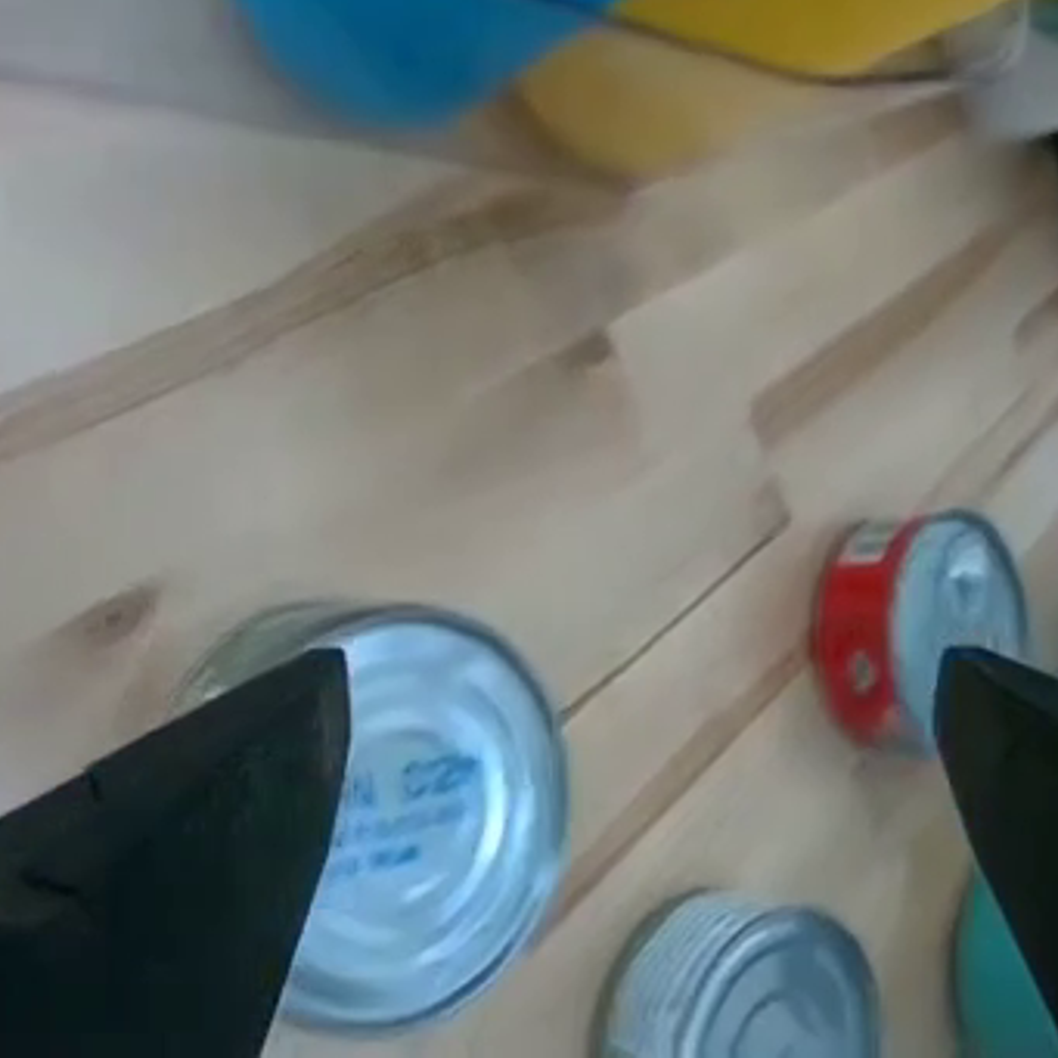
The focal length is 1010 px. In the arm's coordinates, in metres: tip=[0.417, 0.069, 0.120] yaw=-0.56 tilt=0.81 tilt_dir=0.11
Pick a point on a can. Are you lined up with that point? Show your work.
Can: pixel (919, 597)
Where the gripper would land if lowered vertically: (212, 658)
Gap right in the image ~ 0.219 m
Gap up in the image ~ 0.017 m
Image right, in the arm's axes = (cos(yaw), sin(yaw)) = (cos(-0.56), sin(-0.56)) = (0.847, -0.531)
Image up, in the arm's axes = (-sin(yaw), cos(yaw)) = (0.531, 0.847)
Move = gap right * image right + gap up * image up = 0.219 * (0.847, -0.531) + 0.017 * (0.531, 0.847) = (0.195, -0.102) m
Target = tip + move = (0.417, 0.069) + (0.195, -0.102) = (0.612, -0.033) m
Length of the move = sqrt(0.195**2 + (-0.102)**2) = 0.220 m
Lined up (within 0.02 m)? 0.220 >= 0.02, so no
